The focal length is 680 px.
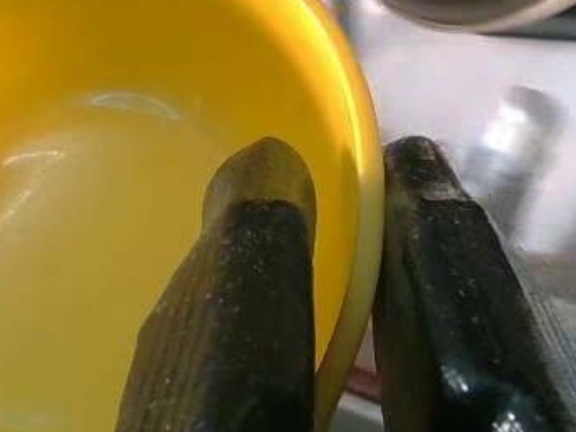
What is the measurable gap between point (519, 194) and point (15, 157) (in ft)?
0.898

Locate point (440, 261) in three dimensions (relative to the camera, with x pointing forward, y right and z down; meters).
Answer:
(0.069, 0.015, 0.004)

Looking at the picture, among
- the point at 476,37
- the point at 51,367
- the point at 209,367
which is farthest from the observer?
the point at 476,37

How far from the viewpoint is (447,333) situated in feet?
0.205

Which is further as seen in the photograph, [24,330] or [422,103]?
[422,103]

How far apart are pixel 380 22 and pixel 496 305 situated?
16.47 inches

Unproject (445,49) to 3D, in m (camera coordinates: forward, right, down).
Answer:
(0.430, 0.102, -0.108)

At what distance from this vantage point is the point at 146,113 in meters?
0.146

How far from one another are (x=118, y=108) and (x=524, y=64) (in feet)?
1.042

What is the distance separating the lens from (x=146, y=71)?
0.460ft

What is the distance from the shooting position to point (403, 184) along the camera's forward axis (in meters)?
0.081

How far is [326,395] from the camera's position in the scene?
0.252 feet

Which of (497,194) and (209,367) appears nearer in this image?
(209,367)

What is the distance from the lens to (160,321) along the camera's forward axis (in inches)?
2.65

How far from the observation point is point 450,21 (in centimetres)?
38.4

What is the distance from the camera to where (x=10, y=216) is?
5.99 inches

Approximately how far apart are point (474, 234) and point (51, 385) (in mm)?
103

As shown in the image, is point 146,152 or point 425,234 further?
point 146,152

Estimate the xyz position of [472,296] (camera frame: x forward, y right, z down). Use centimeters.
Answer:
(6.5, 1.7, 0.7)

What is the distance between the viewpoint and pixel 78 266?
145 millimetres

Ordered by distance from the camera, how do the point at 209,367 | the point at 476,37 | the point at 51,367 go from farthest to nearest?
the point at 476,37, the point at 51,367, the point at 209,367

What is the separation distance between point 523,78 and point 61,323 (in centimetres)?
33.8

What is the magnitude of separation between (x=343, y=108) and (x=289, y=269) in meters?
0.030
